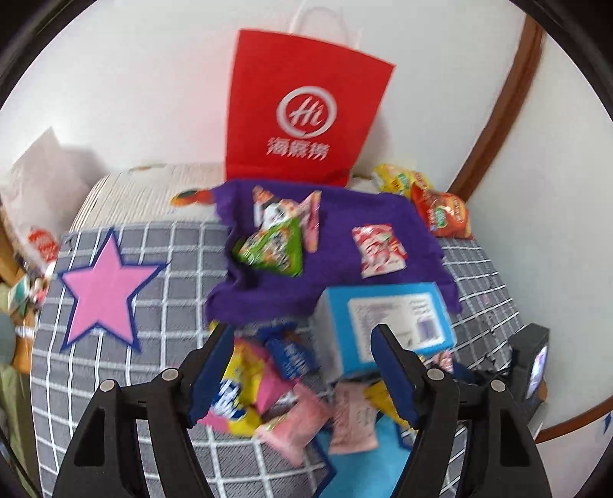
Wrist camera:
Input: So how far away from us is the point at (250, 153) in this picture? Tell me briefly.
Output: It's roughly 333 millimeters from the lens.
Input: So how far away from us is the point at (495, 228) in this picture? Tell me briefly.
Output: It's roughly 537 millimeters from the lens.
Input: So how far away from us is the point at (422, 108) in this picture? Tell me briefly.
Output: It's roughly 411 millimeters from the lens.
